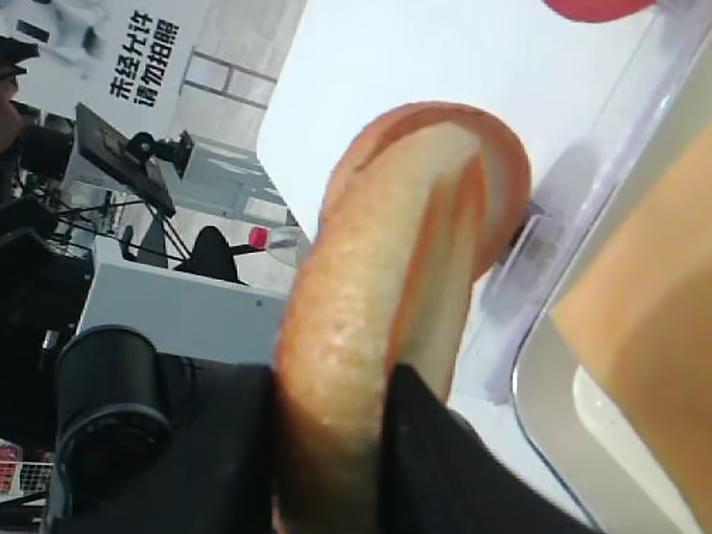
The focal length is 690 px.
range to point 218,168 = 115.5 cm
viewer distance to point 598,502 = 24.4 cm
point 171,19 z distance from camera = 236.2 cm
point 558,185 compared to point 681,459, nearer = point 681,459
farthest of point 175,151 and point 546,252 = point 175,151
